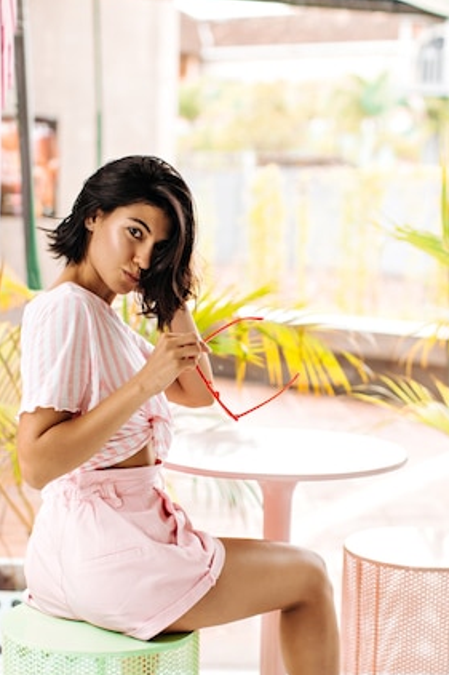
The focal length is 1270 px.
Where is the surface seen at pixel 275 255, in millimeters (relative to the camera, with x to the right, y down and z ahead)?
(130, -210, 3251)

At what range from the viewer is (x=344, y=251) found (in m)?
3.27

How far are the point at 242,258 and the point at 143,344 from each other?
887mm

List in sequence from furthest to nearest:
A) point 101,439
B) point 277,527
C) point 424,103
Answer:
1. point 424,103
2. point 277,527
3. point 101,439

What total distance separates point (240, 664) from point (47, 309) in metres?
1.54

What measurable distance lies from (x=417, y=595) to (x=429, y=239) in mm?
933

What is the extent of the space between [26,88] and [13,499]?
105cm

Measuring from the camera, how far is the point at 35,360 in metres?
2.14

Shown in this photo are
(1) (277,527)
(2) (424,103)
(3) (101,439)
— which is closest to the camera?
(3) (101,439)

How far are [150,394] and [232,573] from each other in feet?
1.46

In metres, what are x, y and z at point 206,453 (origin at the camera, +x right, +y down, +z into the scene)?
(-0.04, 0.24, 2.59)

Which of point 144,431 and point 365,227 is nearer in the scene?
point 144,431

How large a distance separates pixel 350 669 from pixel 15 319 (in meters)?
1.21

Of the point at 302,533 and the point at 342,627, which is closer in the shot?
the point at 342,627

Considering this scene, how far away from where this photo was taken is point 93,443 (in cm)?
208

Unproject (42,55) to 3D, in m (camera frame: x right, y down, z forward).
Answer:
(-0.45, -0.70, 3.20)

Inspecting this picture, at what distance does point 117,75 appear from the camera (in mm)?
3192

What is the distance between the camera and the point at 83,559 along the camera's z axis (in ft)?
7.22

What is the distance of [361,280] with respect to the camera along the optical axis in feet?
10.7

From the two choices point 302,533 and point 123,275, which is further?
point 302,533

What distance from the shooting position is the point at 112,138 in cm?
323

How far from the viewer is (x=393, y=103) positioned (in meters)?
3.15

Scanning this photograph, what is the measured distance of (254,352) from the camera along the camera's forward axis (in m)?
3.27
